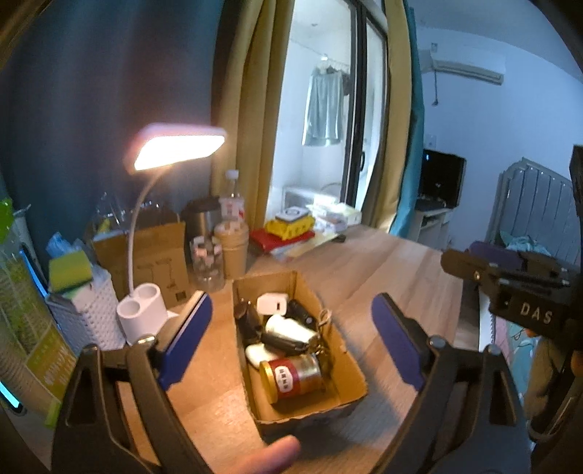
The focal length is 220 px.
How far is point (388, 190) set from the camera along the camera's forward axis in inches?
47.78

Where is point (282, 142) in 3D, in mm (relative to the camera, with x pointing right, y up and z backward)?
(-31, 431, -978)

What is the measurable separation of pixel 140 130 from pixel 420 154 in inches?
51.11

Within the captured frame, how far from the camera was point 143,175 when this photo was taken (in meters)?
0.349

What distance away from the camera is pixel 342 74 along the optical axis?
3.442 feet

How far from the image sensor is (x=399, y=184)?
116.0 centimetres

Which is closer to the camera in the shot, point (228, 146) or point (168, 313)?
point (168, 313)

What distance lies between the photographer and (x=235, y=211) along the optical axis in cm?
51.2

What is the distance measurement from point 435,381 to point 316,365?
21.5 centimetres

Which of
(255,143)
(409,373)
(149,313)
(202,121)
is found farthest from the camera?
(255,143)

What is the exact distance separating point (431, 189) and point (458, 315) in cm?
162.6

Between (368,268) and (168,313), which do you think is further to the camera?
(368,268)

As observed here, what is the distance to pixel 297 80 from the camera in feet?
2.797

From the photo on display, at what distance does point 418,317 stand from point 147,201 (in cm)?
58.5

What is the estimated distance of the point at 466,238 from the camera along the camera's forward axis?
67.59 inches

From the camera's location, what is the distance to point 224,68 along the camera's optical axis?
386 mm

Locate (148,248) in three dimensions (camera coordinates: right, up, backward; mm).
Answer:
(-225, -20, -306)

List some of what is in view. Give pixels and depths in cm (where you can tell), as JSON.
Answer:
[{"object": "lit white desk lamp", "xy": [144, 313], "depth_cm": 26.5}, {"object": "cardboard box", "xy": [349, 368], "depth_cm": 22.5}, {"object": "red label", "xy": [293, 377], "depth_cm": 22.0}, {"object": "white basket", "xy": [86, 317]}, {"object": "white bottle", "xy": [288, 328], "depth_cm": 30.6}, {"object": "brown carton", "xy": [153, 259], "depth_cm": 32.4}]
